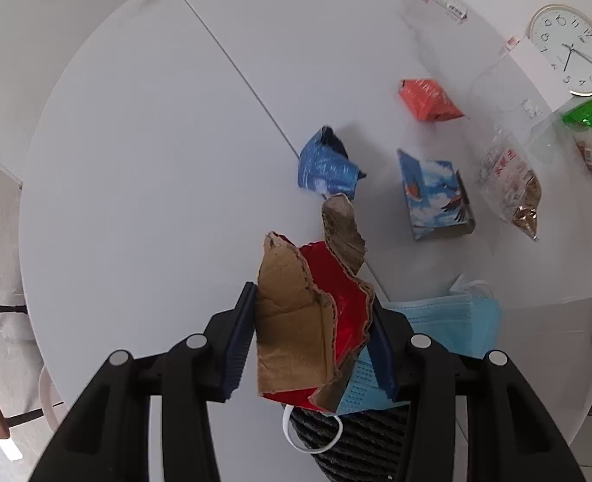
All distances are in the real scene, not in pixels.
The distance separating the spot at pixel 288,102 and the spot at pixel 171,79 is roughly 105 mm.
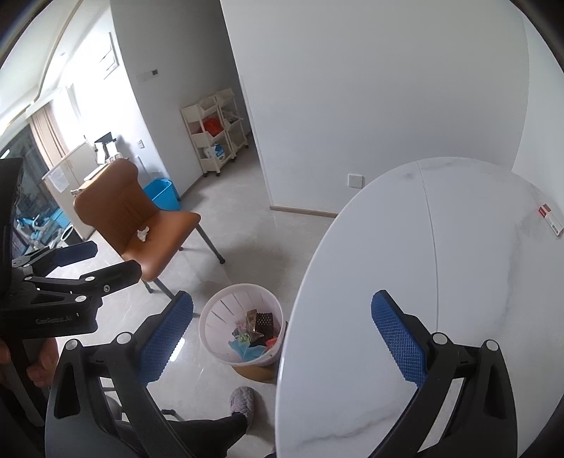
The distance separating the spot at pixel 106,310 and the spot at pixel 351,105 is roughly 2172 mm.
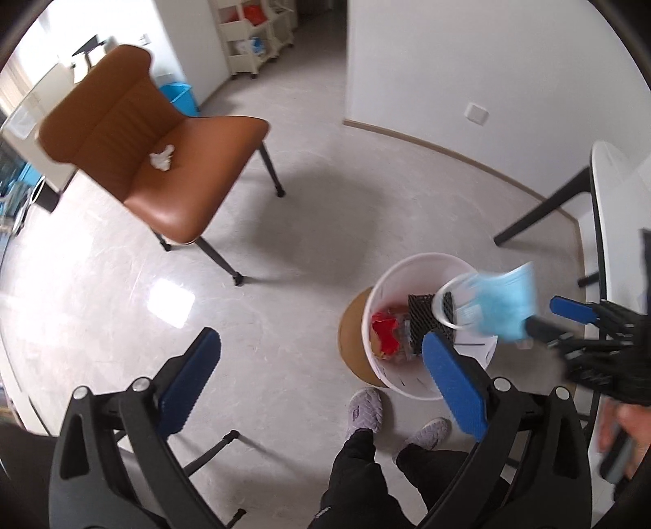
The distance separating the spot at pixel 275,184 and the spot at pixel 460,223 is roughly 843 mm.
